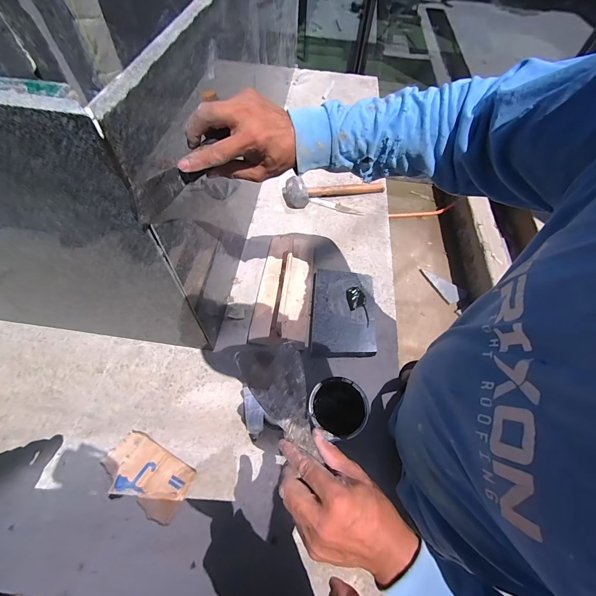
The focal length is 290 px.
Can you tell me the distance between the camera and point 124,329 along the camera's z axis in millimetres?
682

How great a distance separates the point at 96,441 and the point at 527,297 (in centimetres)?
71.0

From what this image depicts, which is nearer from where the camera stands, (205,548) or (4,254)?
(205,548)

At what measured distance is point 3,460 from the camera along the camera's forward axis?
543 millimetres

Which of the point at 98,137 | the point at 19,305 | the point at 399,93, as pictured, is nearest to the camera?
the point at 98,137

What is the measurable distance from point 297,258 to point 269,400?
0.539 meters

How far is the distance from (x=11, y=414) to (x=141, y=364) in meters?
0.252

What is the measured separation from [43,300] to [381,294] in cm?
84.8

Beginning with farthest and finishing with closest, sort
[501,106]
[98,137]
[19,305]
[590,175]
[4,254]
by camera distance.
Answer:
[4,254] > [19,305] > [501,106] > [98,137] > [590,175]

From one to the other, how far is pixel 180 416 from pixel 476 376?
0.537 meters

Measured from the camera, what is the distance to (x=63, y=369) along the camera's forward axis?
62.6 cm

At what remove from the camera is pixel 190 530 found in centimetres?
49.3

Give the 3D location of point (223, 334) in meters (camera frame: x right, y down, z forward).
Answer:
(-0.174, 0.085, 0.685)

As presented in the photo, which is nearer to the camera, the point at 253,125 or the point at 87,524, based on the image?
the point at 253,125

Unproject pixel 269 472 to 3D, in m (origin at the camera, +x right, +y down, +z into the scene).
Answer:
(-0.053, 0.322, 0.539)

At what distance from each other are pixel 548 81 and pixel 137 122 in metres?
0.378

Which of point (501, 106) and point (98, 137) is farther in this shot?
point (501, 106)

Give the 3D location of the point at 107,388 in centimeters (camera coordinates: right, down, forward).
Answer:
(-39.7, 18.8, 60.9)

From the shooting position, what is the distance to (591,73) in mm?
221

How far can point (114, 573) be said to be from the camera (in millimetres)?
461

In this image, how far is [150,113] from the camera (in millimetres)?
310

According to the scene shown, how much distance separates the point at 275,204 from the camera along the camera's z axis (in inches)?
37.29

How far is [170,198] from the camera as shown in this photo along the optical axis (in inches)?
13.12
